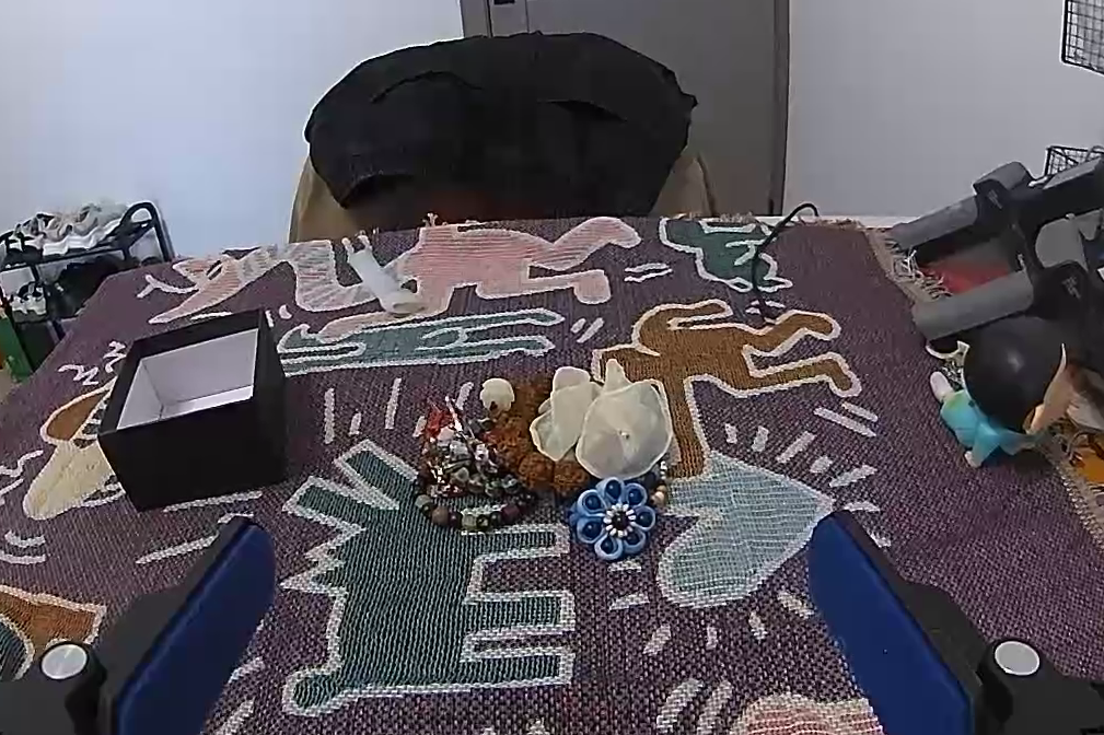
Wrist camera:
What's the z-distance of the blue beaded flower seen at (613, 516) from the camera?
A. 147 millimetres
B. 313 millimetres

B

Figure out whether the small figurine seen at (1014, 393) or the teal outfit seen at (960, 412) is nearer the camera.
A. the teal outfit
B. the small figurine

B

For my lab report, what is the width of the blue beaded flower seen at (613, 516)?
A. 224 millimetres
B. 125 millimetres
C. 39 millimetres
D. 70 millimetres

C

Now find how far the blue beaded flower seen at (613, 516) is from the teal outfit seen at (960, 412).
A. 222 millimetres
B. 347 millimetres
C. 544 millimetres
D. 142 millimetres

A

